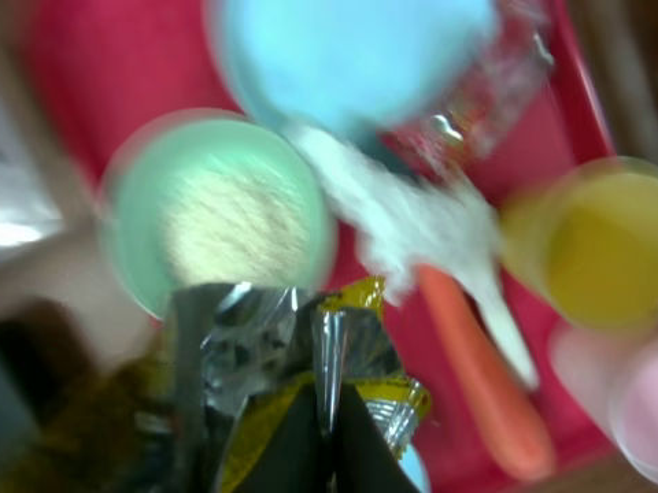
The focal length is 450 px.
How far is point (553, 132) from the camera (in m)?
0.28
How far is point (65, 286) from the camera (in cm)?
29.1
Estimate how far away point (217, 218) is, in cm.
26.9
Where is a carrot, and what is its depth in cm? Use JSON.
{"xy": [510, 423], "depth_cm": 26.8}
